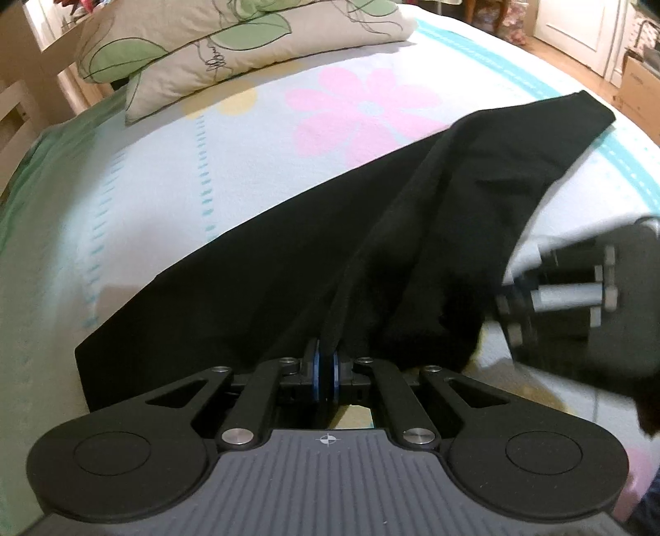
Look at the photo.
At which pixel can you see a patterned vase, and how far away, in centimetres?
patterned vase not visible

Guess how far the flowered bedsheet @ (206, 164) is from the lens.
approximately 31.6 cm

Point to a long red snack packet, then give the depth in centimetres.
not visible

